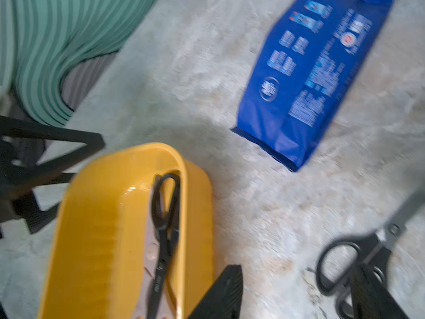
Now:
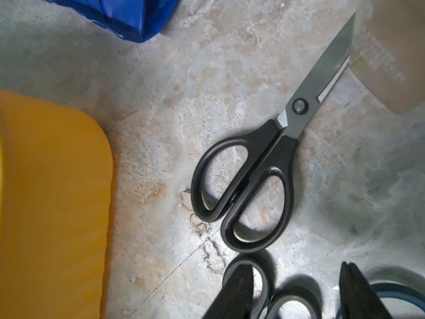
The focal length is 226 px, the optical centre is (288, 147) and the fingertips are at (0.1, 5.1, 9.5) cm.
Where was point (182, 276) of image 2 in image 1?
out of view
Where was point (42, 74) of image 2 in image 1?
[218, 171]
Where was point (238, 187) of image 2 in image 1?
[349, 276]
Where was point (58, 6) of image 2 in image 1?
[238, 135]
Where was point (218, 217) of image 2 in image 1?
[331, 294]
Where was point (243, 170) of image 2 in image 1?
[353, 265]
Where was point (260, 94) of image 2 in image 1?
[364, 213]
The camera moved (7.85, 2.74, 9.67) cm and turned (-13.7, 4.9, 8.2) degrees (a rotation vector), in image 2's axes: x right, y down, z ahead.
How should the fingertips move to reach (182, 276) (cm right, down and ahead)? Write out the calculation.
Same point in image 1: out of view, so can't triangulate
Estimated depth ≈ 15.2 cm
Right of the camera ≈ -7.2 cm
Down from the camera ≈ 8.1 cm
From the fingertips = (right, down, depth) − fingertips = (-7.2, 8.1, 15.2) − (0.1, 5.1, 9.5) = (-7.3, 3.0, 5.7) cm
Is that point where the fingertips would close? no
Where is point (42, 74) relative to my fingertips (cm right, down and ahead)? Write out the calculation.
Same point in image 1: (218, 171)
Lens distortion: small
Without the rotation = (218, 171) rotated by (13.7, -4.9, -8.2) degrees = (197, 128)
Shift in x = 197 − 42 = 155 px
Pixels from centre = 197 − 288 = -91 px
Depth = (focal length × move right − pixels from centre × move ahead) ÷ shift = (226 × 7.85 − (-91) × 9.67) ÷ 155 = (1774.1 − (-879.97)) ÷ 155 = 2654.07 ÷ 155 = 17.1 cm
Right of the camera ≈ -18.7 cm
Down from the camera ≈ -5.2 cm
From the fingertips = (right, down, depth) − fingertips = (-18.7, -5.2, 17.1) − (0.1, 5.1, 9.5) = (-18.8, -10.3, 7.6) cm
Is that point where the fingertips would close? no
